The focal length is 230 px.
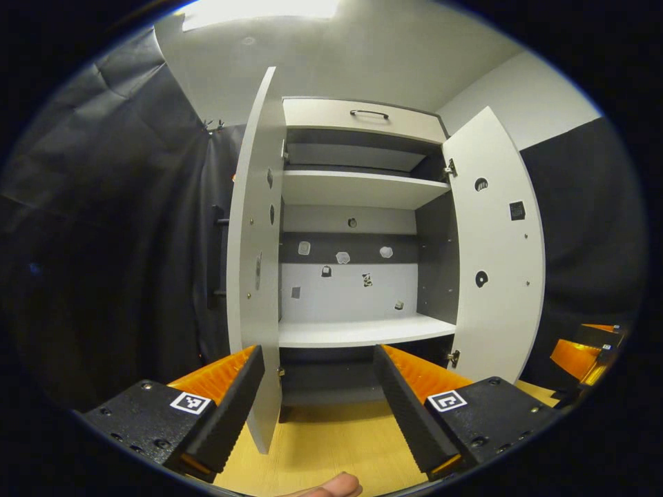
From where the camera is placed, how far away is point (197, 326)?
78.5 cm

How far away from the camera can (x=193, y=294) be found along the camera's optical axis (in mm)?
797

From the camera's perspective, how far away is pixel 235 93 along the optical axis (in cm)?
120.5

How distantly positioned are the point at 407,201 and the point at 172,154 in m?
0.871

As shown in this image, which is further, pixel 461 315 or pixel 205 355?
pixel 205 355

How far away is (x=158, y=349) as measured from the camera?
504 millimetres

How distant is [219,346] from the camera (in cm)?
79.5

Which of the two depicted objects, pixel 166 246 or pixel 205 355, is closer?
pixel 166 246

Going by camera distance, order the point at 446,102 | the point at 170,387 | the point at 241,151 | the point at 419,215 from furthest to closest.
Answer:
the point at 446,102
the point at 419,215
the point at 241,151
the point at 170,387

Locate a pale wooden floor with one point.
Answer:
(324,442)

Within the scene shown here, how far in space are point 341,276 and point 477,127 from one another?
0.673 meters

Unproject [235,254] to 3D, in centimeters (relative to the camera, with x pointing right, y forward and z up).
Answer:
(-9.6, 20.8, -0.7)

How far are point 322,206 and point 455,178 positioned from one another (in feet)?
1.486

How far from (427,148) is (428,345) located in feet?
2.350

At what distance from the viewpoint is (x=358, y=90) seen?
145.6cm

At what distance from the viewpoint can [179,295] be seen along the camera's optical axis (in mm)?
700

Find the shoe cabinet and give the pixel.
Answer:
(359, 276)

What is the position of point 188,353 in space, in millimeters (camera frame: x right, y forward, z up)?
(-591, 682, -499)

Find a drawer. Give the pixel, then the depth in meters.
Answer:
(359,117), 0.512 meters

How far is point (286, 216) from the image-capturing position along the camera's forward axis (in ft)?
2.417
